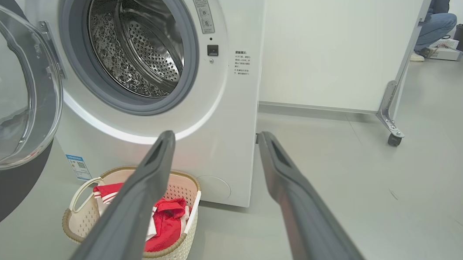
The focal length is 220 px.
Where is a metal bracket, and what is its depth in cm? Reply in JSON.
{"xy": [44, 25], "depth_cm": 39.5}
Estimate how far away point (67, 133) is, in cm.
53.5
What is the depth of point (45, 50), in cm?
38.9
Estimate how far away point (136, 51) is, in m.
0.693
